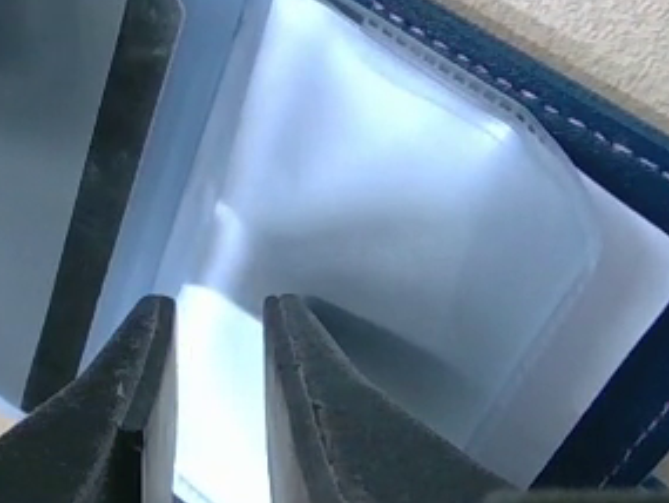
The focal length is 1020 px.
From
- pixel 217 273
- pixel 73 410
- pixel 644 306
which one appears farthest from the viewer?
pixel 217 273

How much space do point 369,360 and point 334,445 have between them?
54mm

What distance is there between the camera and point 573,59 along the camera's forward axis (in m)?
0.120

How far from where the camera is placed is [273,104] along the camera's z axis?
0.441ft

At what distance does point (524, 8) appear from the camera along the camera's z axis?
0.395 feet

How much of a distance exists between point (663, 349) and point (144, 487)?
6.4 centimetres

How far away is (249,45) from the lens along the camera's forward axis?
13.2cm

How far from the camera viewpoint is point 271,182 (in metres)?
0.139

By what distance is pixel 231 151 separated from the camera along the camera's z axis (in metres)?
0.140

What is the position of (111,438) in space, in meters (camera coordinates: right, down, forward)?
(-0.020, 0.017, 0.090)

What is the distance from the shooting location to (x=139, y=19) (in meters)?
0.128

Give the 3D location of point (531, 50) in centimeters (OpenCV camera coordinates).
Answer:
(2.3, -2.4, 12.2)

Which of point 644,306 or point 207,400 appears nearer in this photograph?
point 644,306

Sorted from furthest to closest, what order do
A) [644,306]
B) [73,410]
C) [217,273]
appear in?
[217,273] > [644,306] > [73,410]

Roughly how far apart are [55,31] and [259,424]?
0.225 feet

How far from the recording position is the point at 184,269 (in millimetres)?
152

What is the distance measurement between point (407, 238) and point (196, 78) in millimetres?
34

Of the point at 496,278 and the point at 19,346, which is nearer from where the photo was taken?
the point at 496,278

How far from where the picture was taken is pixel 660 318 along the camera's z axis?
0.125m

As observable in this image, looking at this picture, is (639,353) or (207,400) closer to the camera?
(639,353)

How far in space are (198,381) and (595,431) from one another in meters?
0.062

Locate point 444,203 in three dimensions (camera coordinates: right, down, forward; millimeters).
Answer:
(13, -6, 129)

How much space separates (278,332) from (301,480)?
41mm
